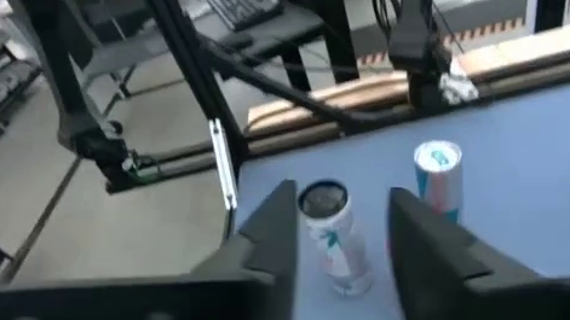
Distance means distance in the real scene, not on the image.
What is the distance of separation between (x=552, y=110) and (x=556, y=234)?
251mm

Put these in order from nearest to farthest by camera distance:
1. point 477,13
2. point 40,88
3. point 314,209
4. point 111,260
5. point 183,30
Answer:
point 314,209, point 183,30, point 111,260, point 477,13, point 40,88

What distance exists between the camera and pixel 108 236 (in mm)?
2083

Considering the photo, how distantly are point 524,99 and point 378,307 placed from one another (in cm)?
44.8

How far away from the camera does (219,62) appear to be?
61.9 centimetres

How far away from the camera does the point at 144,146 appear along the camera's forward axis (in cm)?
243.6

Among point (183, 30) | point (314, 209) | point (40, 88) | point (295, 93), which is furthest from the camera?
point (40, 88)

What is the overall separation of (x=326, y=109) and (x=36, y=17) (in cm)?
48.0

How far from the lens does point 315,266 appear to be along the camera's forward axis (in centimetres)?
54.5

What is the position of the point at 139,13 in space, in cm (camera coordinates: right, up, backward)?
(-106.7, 108.1, -290.7)

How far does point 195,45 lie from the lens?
603 mm

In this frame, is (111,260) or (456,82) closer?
(456,82)

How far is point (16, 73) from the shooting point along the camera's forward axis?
12.064 feet

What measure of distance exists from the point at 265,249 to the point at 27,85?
4408 millimetres

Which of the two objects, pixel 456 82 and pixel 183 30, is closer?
pixel 183 30

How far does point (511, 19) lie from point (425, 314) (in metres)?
2.709

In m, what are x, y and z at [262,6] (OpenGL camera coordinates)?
(-0.064, 0.434, -1.093)

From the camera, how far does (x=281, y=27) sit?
1.037 m

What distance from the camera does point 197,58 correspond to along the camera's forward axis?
0.615m

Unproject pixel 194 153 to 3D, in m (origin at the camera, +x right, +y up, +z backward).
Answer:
(-0.180, 0.013, -0.801)

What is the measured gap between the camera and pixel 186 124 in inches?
98.25

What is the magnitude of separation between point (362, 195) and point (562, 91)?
395 mm

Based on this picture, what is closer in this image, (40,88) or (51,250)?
(51,250)
